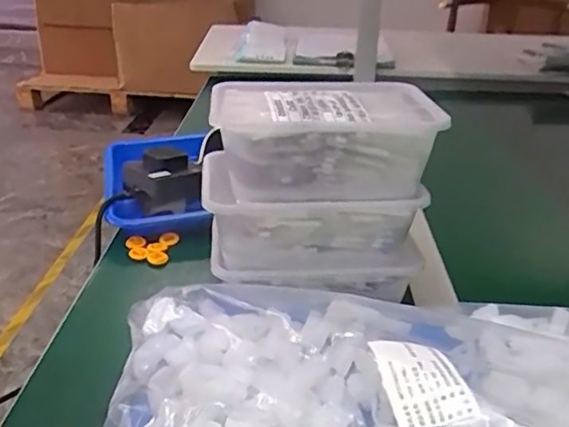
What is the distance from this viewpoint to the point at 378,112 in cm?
41.1

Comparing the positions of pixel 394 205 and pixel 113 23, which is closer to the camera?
pixel 394 205

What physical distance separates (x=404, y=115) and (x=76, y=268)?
1514 millimetres

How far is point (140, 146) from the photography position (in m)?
0.751

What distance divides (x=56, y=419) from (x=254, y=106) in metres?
0.355

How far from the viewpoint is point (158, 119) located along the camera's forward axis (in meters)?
2.616

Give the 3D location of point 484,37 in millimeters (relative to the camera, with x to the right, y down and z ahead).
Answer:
(393, -346, 1163)

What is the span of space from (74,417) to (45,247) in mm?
1434

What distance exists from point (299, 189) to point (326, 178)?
22 millimetres

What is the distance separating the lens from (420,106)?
443 mm

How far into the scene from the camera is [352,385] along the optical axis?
1.266 feet

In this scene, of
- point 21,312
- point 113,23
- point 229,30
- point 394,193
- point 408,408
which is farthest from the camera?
point 113,23

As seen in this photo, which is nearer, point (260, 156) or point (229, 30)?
point (260, 156)

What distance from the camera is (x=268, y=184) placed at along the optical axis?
424mm

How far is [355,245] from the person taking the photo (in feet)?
1.483

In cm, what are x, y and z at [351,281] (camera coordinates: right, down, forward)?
(5.2, 5.4, 46.6)

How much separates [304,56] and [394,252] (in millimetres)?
810

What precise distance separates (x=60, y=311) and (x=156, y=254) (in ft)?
3.730

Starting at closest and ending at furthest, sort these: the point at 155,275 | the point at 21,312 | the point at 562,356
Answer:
the point at 562,356 → the point at 155,275 → the point at 21,312

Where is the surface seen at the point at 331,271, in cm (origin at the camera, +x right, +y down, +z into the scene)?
(3.6, 4.5, 45.9)

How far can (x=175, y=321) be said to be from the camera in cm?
42.7

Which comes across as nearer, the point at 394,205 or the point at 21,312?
the point at 394,205

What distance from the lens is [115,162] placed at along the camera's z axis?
0.714m
